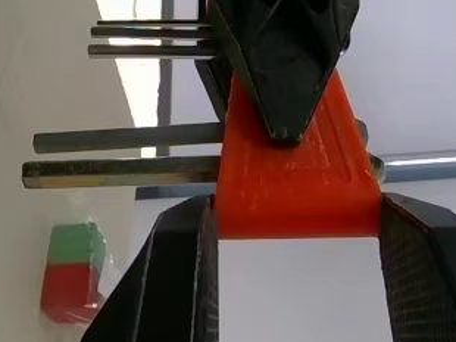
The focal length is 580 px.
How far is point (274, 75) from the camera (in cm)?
10.3
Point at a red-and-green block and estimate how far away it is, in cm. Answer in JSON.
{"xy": [71, 271], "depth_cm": 45.1}
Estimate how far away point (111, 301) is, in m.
0.071
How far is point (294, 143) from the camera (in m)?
0.104
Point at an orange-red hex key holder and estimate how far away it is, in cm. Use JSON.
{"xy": [299, 164], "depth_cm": 10.2}
